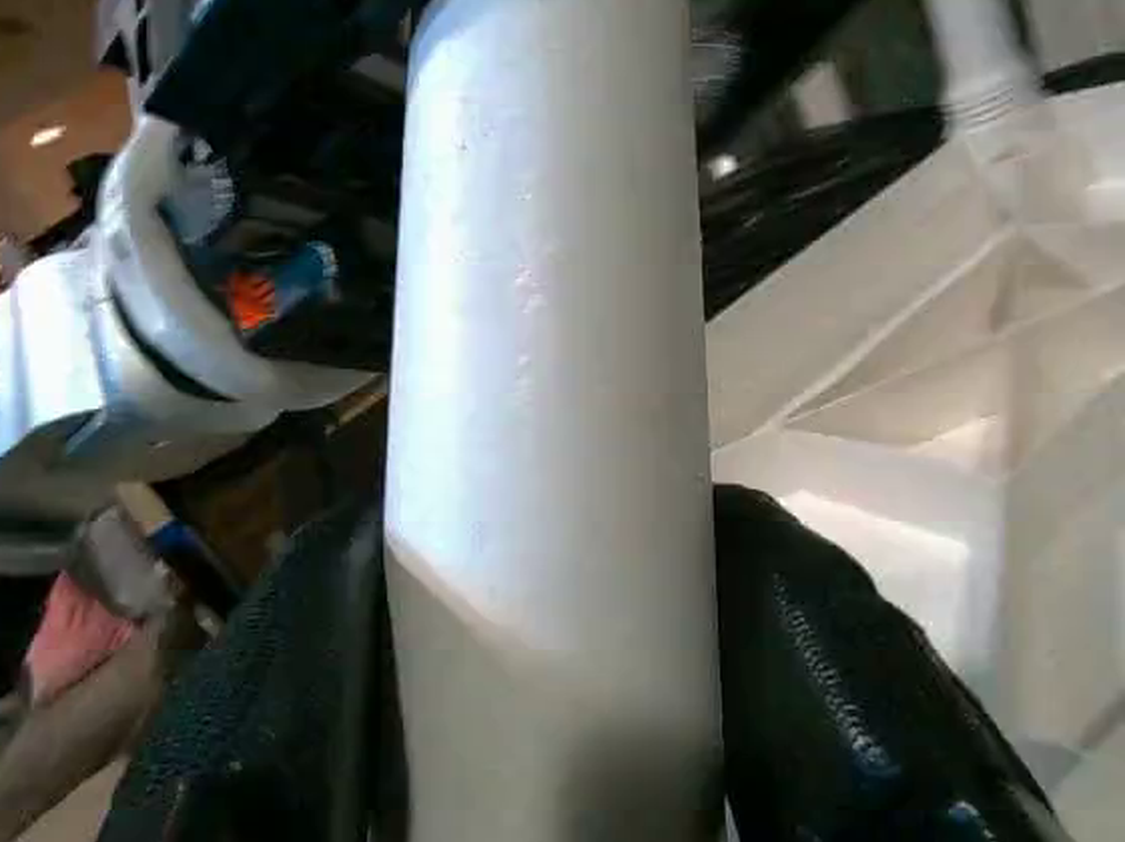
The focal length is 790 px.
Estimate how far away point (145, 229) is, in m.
0.18
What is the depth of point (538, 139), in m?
0.09
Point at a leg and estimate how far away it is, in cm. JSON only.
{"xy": [552, 476], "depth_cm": 8.3}
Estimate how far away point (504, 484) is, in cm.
8.3
